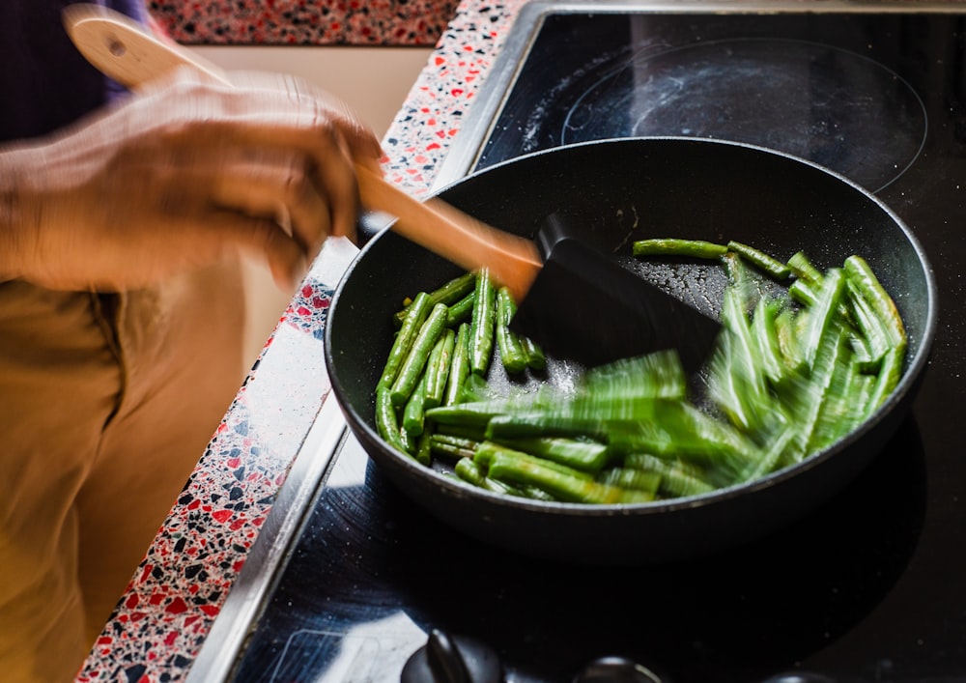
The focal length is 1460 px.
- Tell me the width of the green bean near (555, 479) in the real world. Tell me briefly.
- Looks like 1.1 centimetres.
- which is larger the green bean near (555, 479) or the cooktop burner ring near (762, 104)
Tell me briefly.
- That's the cooktop burner ring.
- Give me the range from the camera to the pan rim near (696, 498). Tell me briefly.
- That's 54.1 centimetres.
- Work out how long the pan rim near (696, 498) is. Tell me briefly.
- Roughly 22.7 centimetres.
